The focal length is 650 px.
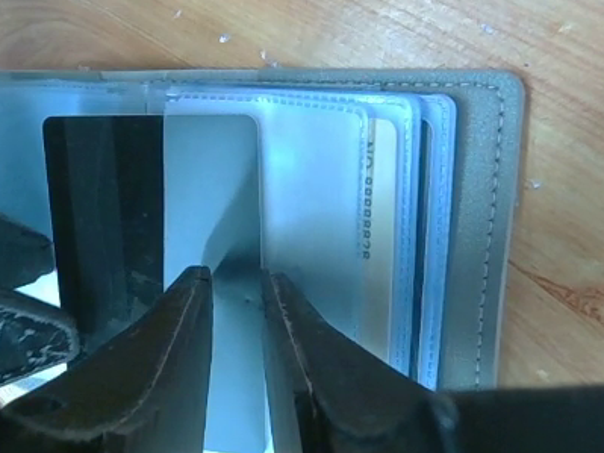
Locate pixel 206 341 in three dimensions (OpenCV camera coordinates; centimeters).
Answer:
(-2.0, 2.4, 13.6)

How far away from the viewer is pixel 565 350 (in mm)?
137

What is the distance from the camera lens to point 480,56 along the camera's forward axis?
131 mm

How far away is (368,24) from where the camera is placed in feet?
0.456

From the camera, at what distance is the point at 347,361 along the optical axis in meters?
0.091

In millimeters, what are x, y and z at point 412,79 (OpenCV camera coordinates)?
(23, -31, 137)

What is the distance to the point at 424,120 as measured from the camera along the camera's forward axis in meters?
0.131

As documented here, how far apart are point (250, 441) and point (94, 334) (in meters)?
0.048

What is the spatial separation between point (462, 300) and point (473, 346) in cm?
1.0

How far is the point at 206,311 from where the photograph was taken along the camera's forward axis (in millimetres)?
133

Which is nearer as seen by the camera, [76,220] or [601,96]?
[601,96]

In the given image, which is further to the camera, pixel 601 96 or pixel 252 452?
pixel 252 452

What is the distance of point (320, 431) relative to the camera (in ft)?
0.237

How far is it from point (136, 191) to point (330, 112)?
5.0cm

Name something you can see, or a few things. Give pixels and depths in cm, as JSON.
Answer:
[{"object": "tan card", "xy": [380, 226], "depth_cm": 13.7}]

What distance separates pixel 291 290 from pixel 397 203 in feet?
0.092

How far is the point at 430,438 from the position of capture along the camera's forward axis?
0.125 ft
